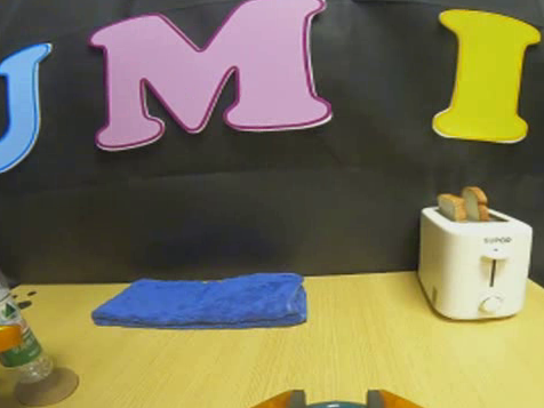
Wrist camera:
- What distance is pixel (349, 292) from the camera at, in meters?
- 0.492 meters.
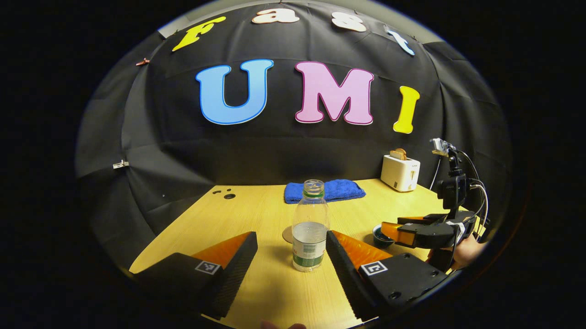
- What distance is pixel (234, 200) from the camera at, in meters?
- 0.555 meters.
